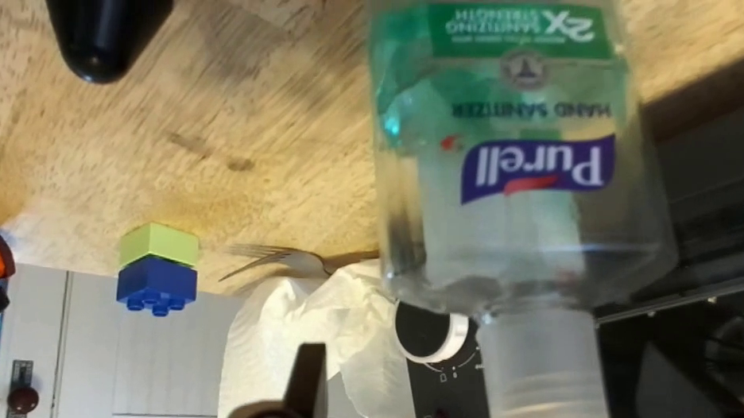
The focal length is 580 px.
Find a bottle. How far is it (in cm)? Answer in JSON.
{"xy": [527, 221], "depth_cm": 13.6}
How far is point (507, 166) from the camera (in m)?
0.138
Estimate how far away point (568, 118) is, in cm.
14.1
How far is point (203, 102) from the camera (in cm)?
24.1
